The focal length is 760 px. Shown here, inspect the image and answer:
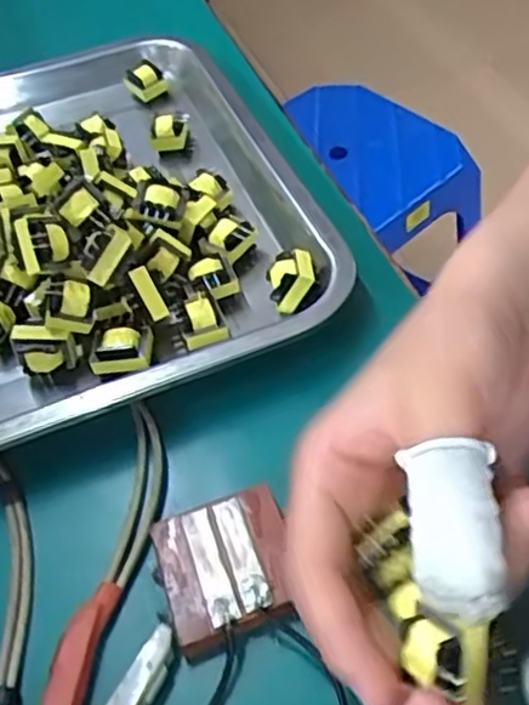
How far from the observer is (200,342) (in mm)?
344

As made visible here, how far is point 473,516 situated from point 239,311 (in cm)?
19.2

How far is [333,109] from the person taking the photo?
94.5cm

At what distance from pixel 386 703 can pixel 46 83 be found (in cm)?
43.8

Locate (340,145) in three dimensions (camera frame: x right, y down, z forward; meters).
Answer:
(0.094, -0.257, 0.917)

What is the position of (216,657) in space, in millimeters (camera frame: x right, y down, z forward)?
(-16, 105, 273)

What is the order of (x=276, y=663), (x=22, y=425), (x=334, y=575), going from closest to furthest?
(x=334, y=575)
(x=276, y=663)
(x=22, y=425)

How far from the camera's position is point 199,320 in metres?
0.34

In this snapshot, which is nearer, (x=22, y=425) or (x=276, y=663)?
(x=276, y=663)

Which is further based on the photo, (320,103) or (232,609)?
(320,103)

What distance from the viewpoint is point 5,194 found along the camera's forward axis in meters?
0.39

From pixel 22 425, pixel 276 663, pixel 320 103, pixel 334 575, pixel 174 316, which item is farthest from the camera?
pixel 320 103

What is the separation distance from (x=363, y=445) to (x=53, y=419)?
13.9cm

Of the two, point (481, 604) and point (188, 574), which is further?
point (188, 574)

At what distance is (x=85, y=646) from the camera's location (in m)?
0.27

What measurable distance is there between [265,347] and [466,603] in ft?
0.53

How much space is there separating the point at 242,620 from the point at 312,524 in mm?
62

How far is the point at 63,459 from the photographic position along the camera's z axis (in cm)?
33.0

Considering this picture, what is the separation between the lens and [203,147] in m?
0.46

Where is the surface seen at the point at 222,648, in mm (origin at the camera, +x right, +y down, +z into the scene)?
(-14, 103, 276)

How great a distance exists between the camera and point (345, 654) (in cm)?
20.2

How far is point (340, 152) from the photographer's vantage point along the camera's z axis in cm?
91.5

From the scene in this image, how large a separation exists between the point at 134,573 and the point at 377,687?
5.06 inches
